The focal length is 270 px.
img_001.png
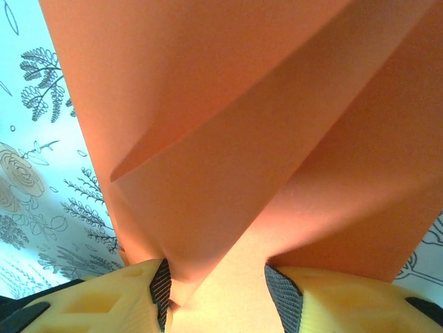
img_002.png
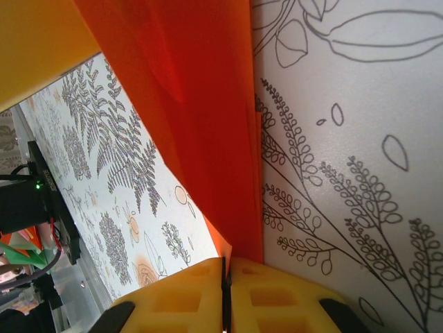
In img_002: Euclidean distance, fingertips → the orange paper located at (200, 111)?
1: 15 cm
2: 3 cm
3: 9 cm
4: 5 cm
4
